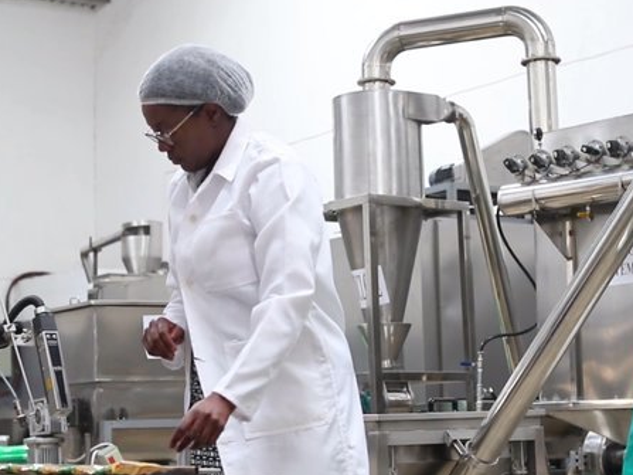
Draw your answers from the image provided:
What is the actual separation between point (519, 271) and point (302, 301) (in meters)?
2.47

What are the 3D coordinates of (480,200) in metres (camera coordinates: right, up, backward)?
(0.53, 0.12, -4.05)

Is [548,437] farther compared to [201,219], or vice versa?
[548,437]

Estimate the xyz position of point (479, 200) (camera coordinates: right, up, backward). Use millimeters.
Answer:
(521, 118, -4056)

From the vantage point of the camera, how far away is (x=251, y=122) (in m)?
7.47

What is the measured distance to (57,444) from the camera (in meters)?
2.79

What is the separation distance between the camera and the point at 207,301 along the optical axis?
2370 millimetres

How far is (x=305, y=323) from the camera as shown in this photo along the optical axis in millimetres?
2247

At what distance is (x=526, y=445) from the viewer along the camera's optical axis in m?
3.51

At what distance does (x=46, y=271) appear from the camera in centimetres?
881

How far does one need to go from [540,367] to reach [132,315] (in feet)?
6.25

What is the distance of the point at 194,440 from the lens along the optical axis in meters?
2.08

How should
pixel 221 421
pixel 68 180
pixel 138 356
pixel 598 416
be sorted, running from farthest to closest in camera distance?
1. pixel 68 180
2. pixel 138 356
3. pixel 598 416
4. pixel 221 421

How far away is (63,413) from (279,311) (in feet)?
2.43

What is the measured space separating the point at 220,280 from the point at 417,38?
7.48ft

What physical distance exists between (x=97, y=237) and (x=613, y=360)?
5.96 meters

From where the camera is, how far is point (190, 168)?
2.41m

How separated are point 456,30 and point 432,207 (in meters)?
0.78

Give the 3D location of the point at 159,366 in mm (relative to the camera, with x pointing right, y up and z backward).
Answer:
(-553, -453, -4469)

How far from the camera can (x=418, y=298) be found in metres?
4.19

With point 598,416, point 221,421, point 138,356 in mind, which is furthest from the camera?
point 138,356

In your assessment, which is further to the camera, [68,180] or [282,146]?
[68,180]

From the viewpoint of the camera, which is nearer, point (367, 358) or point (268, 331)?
point (268, 331)
